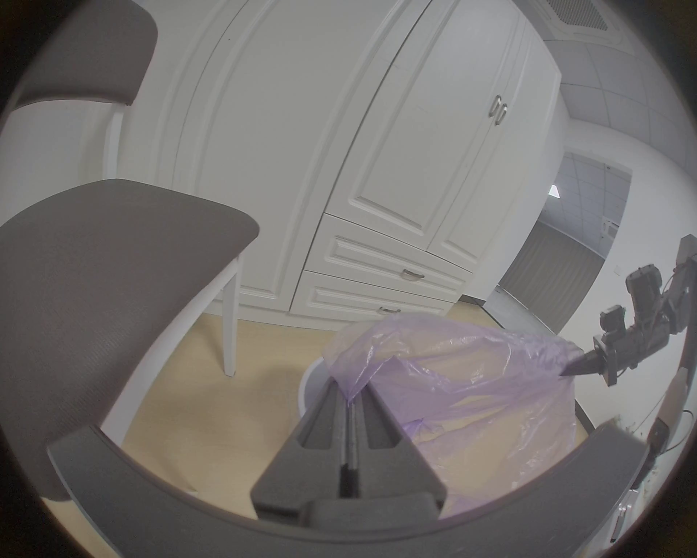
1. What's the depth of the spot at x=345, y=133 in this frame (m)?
approximately 0.383 m
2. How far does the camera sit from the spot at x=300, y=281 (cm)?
approximately 58.6 cm
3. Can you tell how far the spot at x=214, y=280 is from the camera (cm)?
approximately 21.6 cm
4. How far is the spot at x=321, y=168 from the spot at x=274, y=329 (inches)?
approximately 21.7 in
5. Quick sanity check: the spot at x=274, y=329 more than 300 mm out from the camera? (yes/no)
yes
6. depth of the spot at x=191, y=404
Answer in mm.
approximately 319 mm
